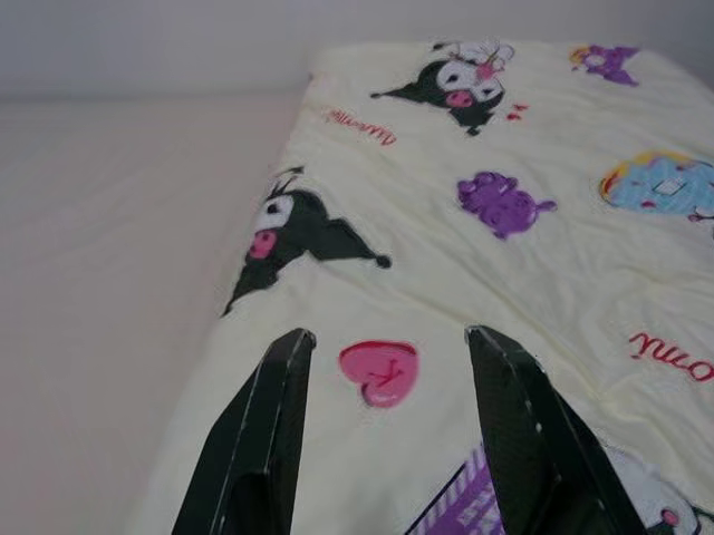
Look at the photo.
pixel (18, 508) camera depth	15 in.
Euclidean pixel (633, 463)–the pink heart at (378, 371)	8 in.
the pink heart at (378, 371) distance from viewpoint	15 in.
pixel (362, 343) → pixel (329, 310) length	2 in.
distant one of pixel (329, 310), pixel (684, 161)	Pixel (684, 161).
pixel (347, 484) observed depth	13 in.
